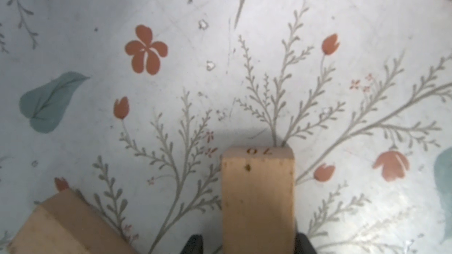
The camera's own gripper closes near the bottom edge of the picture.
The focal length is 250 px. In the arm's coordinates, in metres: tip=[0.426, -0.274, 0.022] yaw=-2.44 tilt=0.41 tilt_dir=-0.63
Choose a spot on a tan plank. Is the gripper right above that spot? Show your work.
Tan plank: pixel (257, 231)
Going straight down, the gripper lands at: (245, 246)
Offset right in the picture: about 0.005 m
Offset up in the picture: about 0.013 m
Picture right, in the arm's axes = (cos(yaw), sin(yaw)) = (cos(-2.44), sin(-2.44)) = (-0.764, -0.645)
Picture up, in the arm's axes = (-sin(yaw), cos(yaw)) = (0.645, -0.764)
Move = offset right * picture right + offset up * picture up = 0.005 * (-0.764, -0.645) + 0.013 * (0.645, -0.764) = (0.005, -0.013) m
Goal = tip + move = (0.426, -0.274) + (0.005, -0.013) = (0.431, -0.287) m
Length of the move = sqrt(0.005^2 + (-0.013)^2) = 0.014 m
Lined up (within 0.02 m)? 0.014 < 0.02, so yes
